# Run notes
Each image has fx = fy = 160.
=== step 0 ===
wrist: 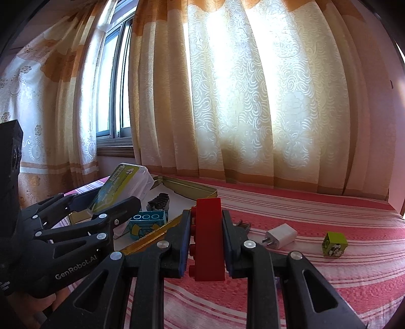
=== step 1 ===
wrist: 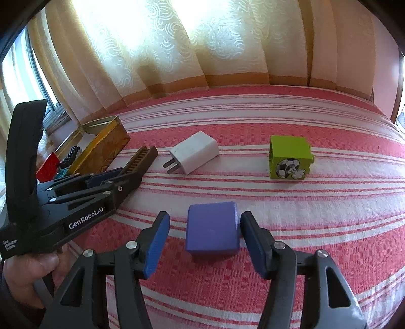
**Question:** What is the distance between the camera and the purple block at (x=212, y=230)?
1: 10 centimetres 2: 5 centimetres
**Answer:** 1

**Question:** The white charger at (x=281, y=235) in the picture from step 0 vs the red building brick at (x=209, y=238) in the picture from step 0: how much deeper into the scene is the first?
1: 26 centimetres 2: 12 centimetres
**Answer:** 2

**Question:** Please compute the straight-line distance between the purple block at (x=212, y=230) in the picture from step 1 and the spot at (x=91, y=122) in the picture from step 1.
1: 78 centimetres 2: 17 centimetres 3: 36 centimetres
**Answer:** 3

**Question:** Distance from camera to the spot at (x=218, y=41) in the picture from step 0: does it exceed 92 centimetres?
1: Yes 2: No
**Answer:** 2

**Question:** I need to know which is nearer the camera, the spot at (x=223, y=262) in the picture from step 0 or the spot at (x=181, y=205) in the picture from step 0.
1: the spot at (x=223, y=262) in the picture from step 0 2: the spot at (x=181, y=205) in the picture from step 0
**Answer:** 1

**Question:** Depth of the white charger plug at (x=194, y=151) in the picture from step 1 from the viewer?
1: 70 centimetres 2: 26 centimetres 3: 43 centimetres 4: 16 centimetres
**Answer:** 4

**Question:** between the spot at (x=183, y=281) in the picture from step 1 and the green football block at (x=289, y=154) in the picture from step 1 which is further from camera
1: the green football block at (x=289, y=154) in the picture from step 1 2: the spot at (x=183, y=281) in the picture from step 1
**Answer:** 1

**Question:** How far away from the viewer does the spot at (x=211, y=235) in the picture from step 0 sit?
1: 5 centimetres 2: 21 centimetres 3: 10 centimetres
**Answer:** 3

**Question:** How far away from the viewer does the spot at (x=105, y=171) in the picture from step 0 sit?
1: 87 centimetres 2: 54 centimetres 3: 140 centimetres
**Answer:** 1

